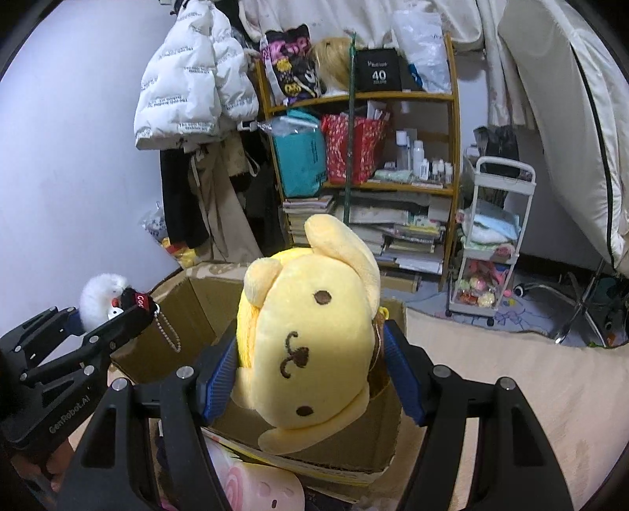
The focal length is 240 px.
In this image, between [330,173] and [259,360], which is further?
[330,173]

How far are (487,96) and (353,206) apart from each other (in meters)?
0.774

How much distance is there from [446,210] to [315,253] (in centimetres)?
86.1

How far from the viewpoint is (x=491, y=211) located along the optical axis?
64.0 centimetres

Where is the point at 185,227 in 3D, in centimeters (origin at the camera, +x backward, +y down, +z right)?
(-93.2, -14.2, -54.6)

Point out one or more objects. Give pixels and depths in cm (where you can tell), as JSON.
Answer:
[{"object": "pink roll", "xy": [256, 488]}, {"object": "yellow dog plush", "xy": [311, 342], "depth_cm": 8.7}]

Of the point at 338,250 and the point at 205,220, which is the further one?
the point at 205,220

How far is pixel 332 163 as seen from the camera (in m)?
0.823

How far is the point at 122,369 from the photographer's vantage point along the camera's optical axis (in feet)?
0.495

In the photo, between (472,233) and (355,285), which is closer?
(355,285)

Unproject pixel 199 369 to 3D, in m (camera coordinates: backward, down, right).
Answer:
(-0.072, 0.038, -0.040)

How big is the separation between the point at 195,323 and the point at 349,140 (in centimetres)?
67.9

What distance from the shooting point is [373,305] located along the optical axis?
0.102m

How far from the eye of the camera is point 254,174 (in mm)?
1019

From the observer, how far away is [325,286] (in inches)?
3.74

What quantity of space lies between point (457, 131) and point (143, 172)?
4.253 ft

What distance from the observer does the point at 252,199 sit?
41.95 inches

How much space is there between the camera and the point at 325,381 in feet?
0.283
